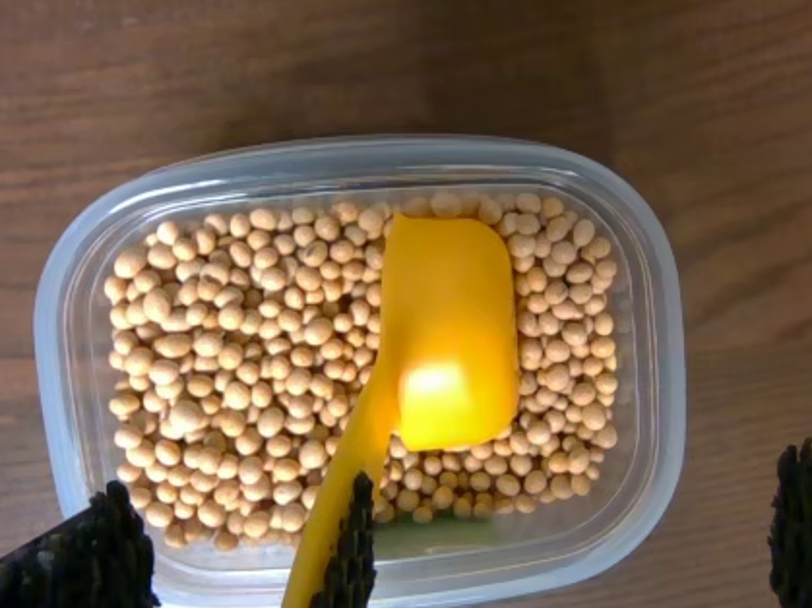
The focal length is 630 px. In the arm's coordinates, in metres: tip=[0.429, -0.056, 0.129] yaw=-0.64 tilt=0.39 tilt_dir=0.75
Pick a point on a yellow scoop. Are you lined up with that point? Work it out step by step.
Yellow scoop: pixel (440, 388)
Going straight down, the gripper lands at: (424, 439)
Offset right in the picture ≈ 0.004 m
Offset up in the picture ≈ 0.013 m
Picture right, in the arm's axes = (cos(yaw), sin(yaw)) = (cos(-0.64), sin(-0.64)) = (0.802, -0.597)
Picture up, in the arm's axes = (-sin(yaw), cos(yaw)) = (0.597, 0.802)
Move = offset right × picture right + offset up × picture up = 0.004 × (0.802, -0.597) + 0.013 × (0.597, 0.802) = (0.011, 0.008) m
Target = tip + move = (0.429, -0.056) + (0.011, 0.008) = (0.440, -0.048) m
Length of the move = √(0.011² + 0.008²) = 0.014 m
Lined up (within 0.02 m)? 0.014 < 0.02, so yes
